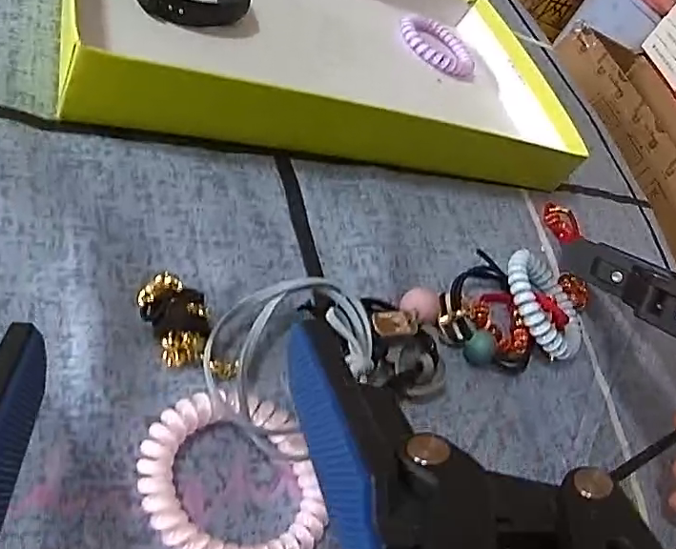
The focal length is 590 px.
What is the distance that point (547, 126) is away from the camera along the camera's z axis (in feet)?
1.100

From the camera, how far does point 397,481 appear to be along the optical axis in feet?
0.273

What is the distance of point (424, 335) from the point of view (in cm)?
20.1

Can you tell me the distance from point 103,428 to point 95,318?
0.032 meters

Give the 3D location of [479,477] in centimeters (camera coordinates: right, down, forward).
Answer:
(2.2, 3.0, 8.2)

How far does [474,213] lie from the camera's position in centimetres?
27.5

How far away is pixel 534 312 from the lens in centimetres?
23.8

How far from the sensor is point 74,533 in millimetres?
123

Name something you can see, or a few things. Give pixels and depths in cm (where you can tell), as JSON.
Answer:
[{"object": "pale blue coil", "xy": [539, 304], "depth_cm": 24.4}, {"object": "purple coil tie", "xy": [439, 34]}, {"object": "lime-green box", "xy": [307, 120], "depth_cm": 21.2}, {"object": "pink coil tie", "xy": [157, 467]}]

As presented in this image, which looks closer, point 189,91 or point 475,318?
point 189,91

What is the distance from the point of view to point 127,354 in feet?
0.506

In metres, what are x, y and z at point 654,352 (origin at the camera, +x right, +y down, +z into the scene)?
(0.193, 0.052, 0.314)

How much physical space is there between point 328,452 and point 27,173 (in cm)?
12.8

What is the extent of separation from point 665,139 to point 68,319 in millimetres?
799

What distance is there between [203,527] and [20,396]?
0.233 ft

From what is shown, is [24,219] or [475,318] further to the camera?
[475,318]

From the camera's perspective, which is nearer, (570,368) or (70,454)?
(70,454)

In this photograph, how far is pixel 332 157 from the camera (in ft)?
0.789
